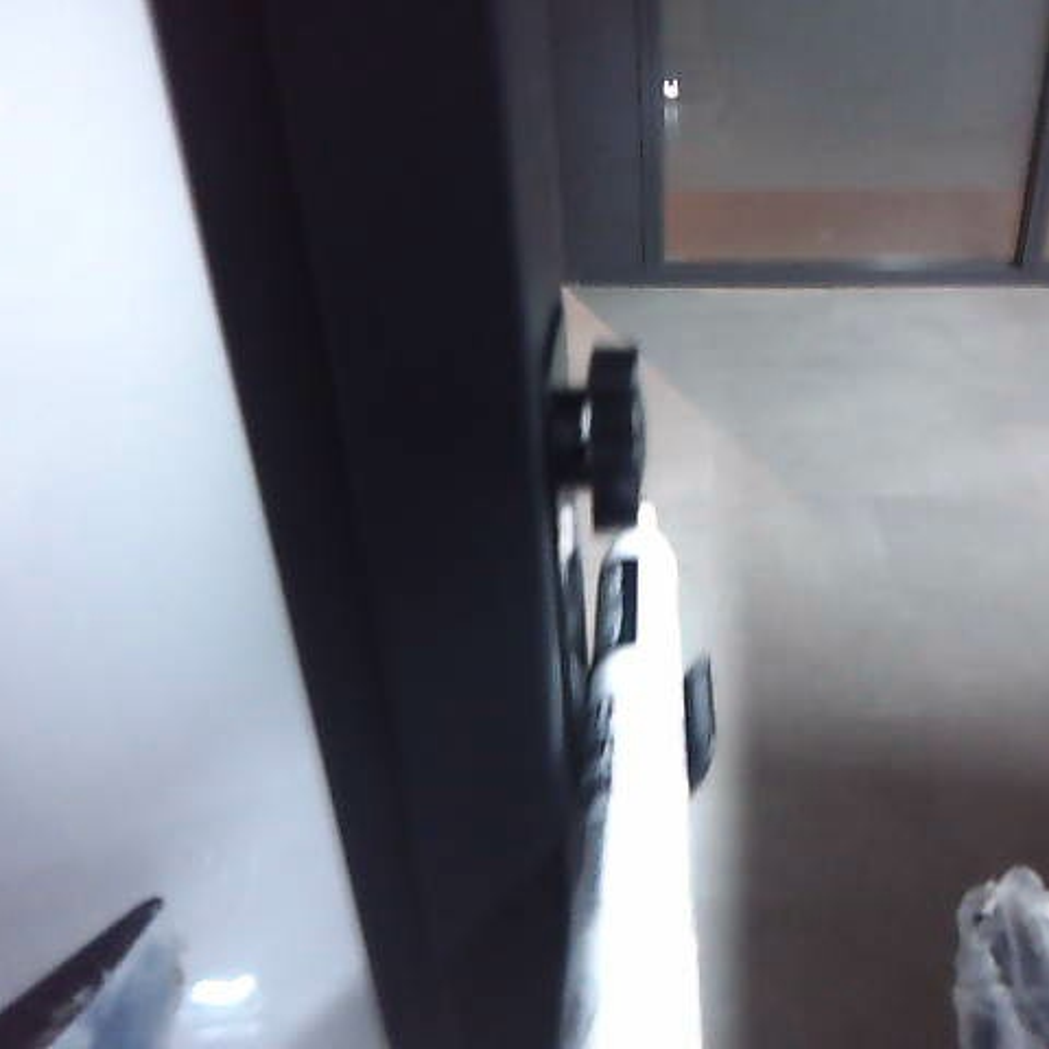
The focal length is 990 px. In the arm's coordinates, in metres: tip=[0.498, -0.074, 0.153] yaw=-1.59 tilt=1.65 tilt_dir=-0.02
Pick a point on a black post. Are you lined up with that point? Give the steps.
Black post: at (387, 501)
Going straight down, the gripper lands at: (575, 1015)
Offset right in the picture ≈ -0.021 m
Offset up in the picture ≈ 0.028 m
Picture right, in the arm's axes = (cos(yaw), sin(yaw)) = (cos(-1.59), sin(-1.59)) = (-0.019, -1.000)
Picture up, in the arm's axes = (-sin(yaw), cos(yaw)) = (1.000, -0.019)
Move = offset right × picture right + offset up × picture up = -0.021 × (-0.019, -1.000) + 0.028 × (1.000, -0.019) = (0.028, 0.020) m
New position = tip + move = (0.498, -0.074) + (0.028, 0.020) = (0.526, -0.054) m
Length of the move = √(0.028² + 0.020²) = 0.034 m
Lined up (within 0.02 m)? 0.034 ≥ 0.02, so no
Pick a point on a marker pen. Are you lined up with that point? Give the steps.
Marker pen: at (641, 765)
Going straight down, the gripper lands at: (575, 1015)
Offset right in the picture ≈ 0.005 m
Offset up in the picture ≈ 0.035 m
Picture right, in the arm's axes = (cos(yaw), sin(yaw)) = (cos(-1.59), sin(-1.59)) = (-0.019, -1.000)
Picture up, in the arm's axes = (-sin(yaw), cos(yaw)) = (1.000, -0.019)
Move = offset right × picture right + offset up × picture up = 0.005 × (-0.019, -1.000) + 0.035 × (1.000, -0.019) = (0.035, -0.006) m
New position = tip + move = (0.498, -0.074) + (0.035, -0.006) = (0.533, -0.080) m
Length of the move = √(0.035² + (-0.006)²) = 0.036 m
Lined up (within 0.02 m)? 0.036 ≥ 0.02, so no
